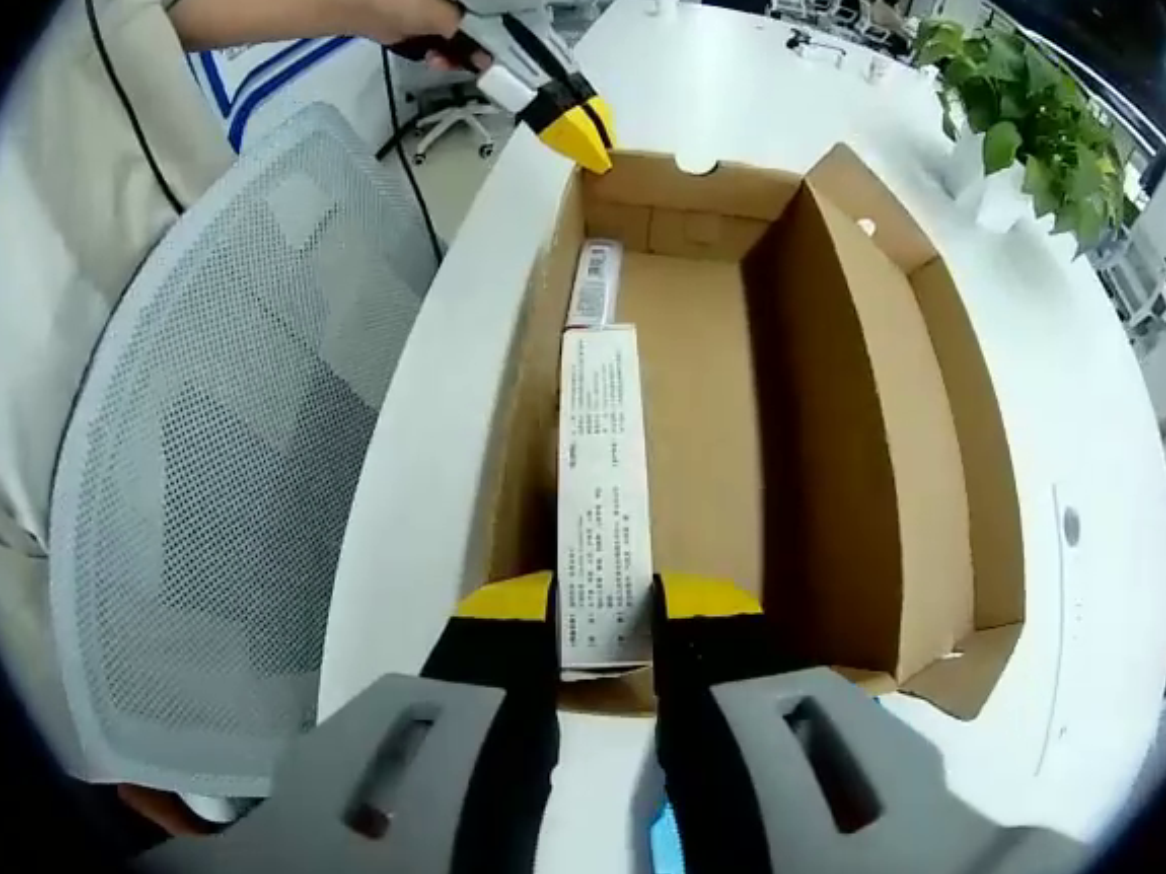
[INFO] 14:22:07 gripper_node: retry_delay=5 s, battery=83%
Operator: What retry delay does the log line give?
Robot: The log line gives a retry delay of 5 s.
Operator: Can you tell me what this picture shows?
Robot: A gripper with yellow-tipped jaws holds a long white printed box over an open cardboard box on a white table, with a grey mesh basket alongside and a second yellow-tipped gripper held by a person.
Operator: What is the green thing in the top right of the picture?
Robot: A leafy plant
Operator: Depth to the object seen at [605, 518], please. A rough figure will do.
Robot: Roughly 12 cm.
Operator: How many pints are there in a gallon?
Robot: There are 8 pints in a gallon.
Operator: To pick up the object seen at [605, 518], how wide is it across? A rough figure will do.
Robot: Roughly 3 cm.
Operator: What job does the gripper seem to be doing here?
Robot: Packing or unpacking small boxes
